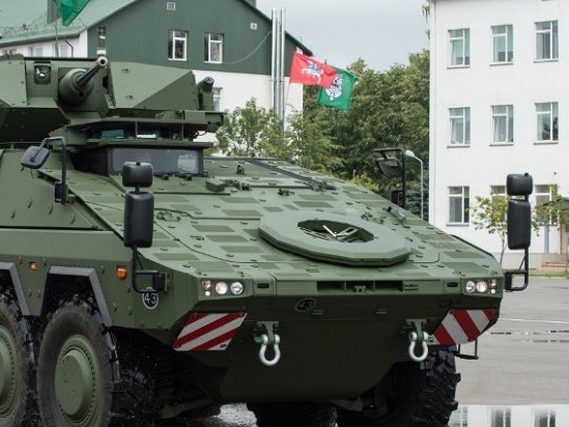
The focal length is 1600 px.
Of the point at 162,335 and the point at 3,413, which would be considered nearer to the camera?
the point at 162,335

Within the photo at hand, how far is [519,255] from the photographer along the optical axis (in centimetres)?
5803

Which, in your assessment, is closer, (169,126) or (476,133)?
(169,126)

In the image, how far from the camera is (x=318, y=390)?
10.1 m

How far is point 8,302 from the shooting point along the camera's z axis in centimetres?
1102

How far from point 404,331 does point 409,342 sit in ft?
0.38

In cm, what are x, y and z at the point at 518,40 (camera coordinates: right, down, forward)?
(836, -616, 5748)

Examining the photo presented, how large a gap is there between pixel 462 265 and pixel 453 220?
4941 cm

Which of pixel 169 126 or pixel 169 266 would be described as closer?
pixel 169 266

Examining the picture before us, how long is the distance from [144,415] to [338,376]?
126cm

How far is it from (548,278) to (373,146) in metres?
32.8

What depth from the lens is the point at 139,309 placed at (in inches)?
368

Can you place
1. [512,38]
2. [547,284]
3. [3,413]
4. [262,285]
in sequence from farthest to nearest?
1. [512,38]
2. [547,284]
3. [3,413]
4. [262,285]

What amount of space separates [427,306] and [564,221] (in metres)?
42.0

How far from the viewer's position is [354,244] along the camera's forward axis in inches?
395

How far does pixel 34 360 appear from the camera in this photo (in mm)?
10662

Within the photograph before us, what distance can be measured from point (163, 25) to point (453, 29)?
12263 mm

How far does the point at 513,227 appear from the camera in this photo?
10.5 metres

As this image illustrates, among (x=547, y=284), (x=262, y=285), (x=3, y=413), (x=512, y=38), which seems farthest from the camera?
(x=512, y=38)

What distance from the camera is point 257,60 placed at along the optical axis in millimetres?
67642

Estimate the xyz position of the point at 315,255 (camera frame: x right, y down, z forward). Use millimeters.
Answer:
(190, 256, 9769)

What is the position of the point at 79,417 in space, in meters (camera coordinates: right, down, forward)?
(-1.29, 1.28, 9.97)

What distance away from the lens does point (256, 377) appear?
32.1 feet
